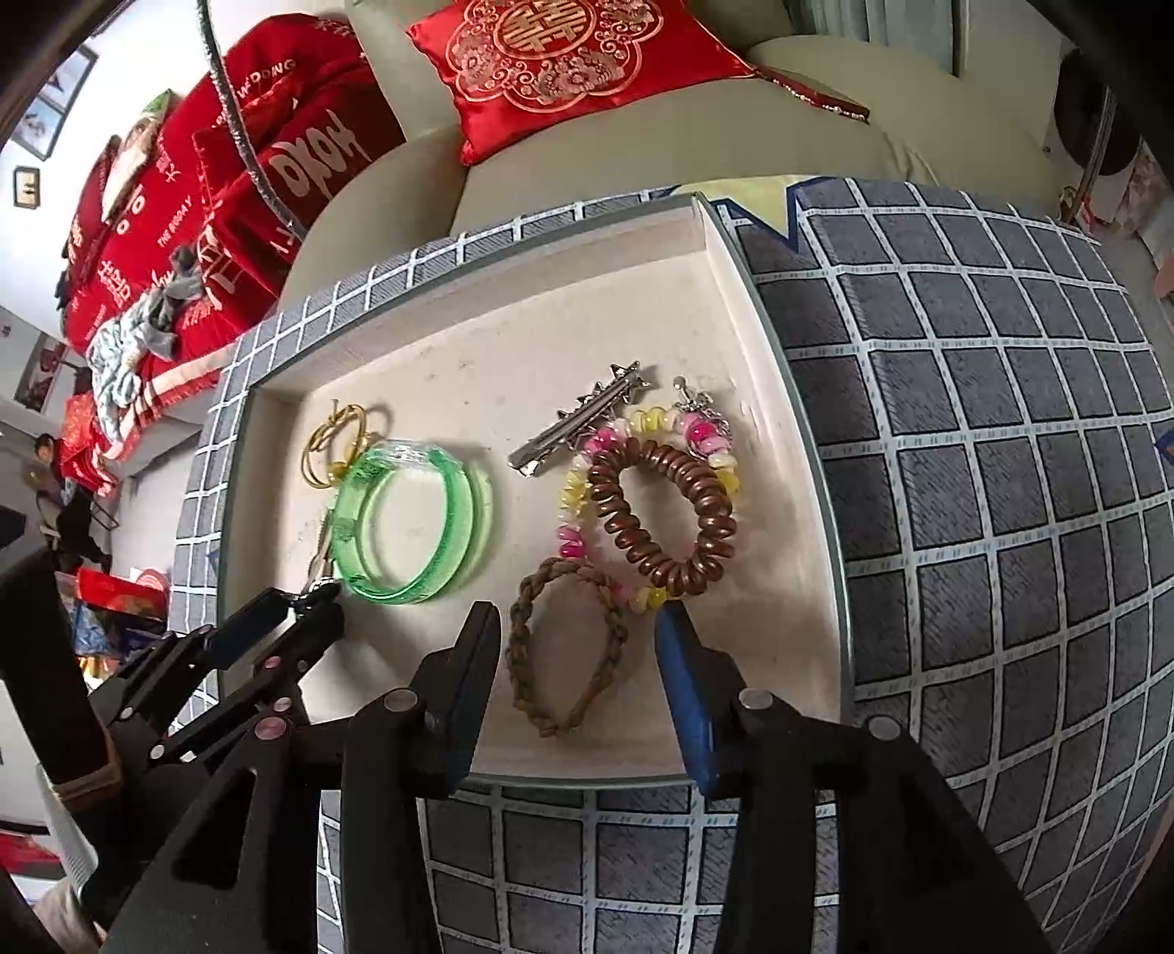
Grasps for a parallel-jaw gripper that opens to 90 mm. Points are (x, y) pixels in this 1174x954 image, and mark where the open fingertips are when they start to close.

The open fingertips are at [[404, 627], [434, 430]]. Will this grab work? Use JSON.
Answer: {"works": true}

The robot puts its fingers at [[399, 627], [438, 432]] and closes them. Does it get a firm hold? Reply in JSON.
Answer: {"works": true}

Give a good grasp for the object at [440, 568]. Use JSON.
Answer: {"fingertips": [[415, 625], [420, 429]]}

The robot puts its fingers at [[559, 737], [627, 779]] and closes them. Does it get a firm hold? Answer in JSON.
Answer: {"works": false, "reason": "finger_hits_object"}

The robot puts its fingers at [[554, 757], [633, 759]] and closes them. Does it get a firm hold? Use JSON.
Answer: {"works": false, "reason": "too_narrow"}

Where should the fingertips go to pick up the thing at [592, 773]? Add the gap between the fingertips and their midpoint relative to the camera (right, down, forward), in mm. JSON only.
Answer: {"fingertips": [[588, 720], [597, 794]], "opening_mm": 28, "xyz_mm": [6, 87, 135]}

